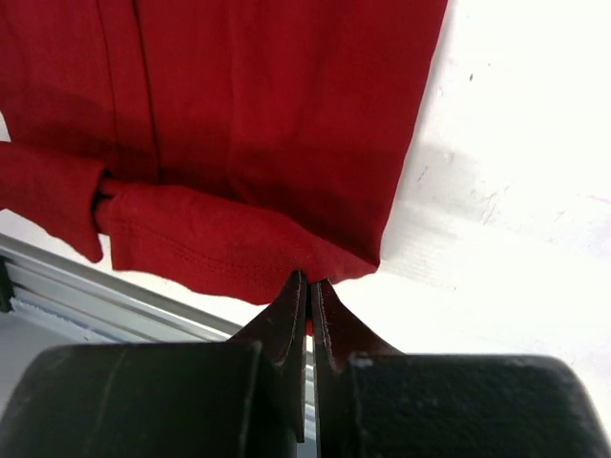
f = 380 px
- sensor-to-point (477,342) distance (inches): 9.2
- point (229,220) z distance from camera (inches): 6.8
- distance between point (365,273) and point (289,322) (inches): 4.8
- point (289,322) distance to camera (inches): 3.7
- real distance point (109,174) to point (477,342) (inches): 9.5
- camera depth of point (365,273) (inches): 8.2
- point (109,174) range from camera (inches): 8.1
